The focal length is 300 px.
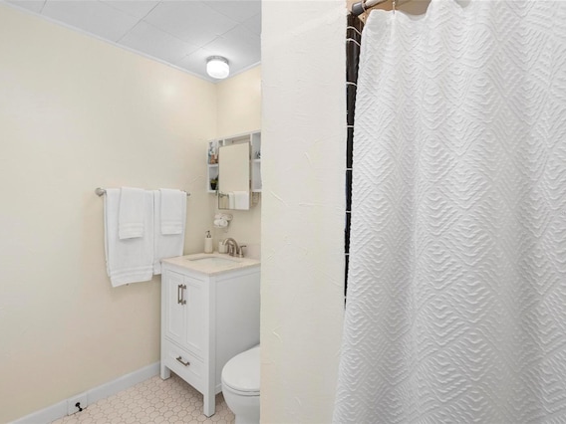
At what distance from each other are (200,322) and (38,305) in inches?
36.8

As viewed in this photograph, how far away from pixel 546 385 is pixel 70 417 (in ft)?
7.68

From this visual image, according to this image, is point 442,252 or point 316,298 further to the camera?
point 316,298

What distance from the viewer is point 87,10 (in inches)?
65.7

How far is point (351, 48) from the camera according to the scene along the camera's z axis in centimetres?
66

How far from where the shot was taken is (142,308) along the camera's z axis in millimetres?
2164

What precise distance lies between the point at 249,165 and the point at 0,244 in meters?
1.54

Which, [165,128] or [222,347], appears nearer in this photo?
[222,347]

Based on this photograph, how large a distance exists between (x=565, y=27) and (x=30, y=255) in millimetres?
2273

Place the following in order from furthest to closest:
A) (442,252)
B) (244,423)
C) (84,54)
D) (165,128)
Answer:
1. (165,128)
2. (84,54)
3. (244,423)
4. (442,252)

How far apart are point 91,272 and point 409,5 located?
215 cm

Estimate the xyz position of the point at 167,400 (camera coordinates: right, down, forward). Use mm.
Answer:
(-752, 1232, 1936)

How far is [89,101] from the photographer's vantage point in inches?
74.7

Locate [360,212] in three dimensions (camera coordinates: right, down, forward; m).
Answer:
(0.14, 0.00, 0.57)

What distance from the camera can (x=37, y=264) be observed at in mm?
1700

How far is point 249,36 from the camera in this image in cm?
195

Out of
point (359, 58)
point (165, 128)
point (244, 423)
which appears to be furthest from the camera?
point (165, 128)

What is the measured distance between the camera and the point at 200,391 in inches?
72.6

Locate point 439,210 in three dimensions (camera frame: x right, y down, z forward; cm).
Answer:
(26, 0, 50)

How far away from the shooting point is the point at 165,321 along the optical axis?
2144 millimetres

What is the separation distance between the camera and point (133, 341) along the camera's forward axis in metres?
2.11

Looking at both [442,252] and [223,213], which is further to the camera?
[223,213]

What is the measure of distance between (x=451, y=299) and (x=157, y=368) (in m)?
2.37
